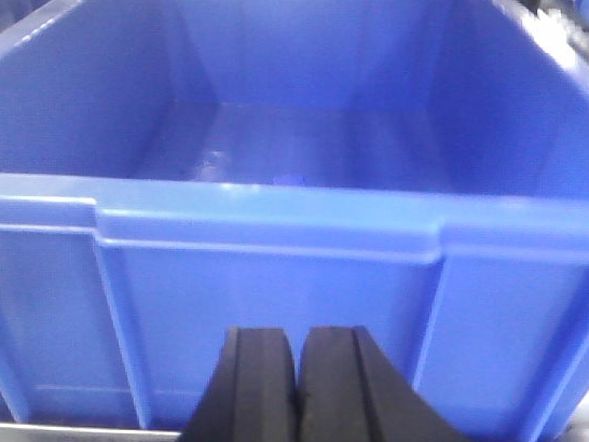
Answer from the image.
Input: Checking: how far is the surface at (233, 121) from the surface at (45, 39), in inches?
Output: 11 in
Input: Is the camera closer to the surface at (222, 333) than to the surface at (45, 39)? Write 1 for yes and 0 for no.
Output: 1
Input: Please report the distance between the lens and the surface at (195, 112). [inches]
Output: 24 in
Input: Estimate the distance between the camera and the surface at (233, 121). [inches]
Output: 24 in
Input: How far is the surface at (195, 112) from the surface at (276, 160), in inches?
Output: 6 in
Input: Tell me which of the surface at (450, 292) and the surface at (276, 160) sits nearer to the lens.
Output: the surface at (450, 292)
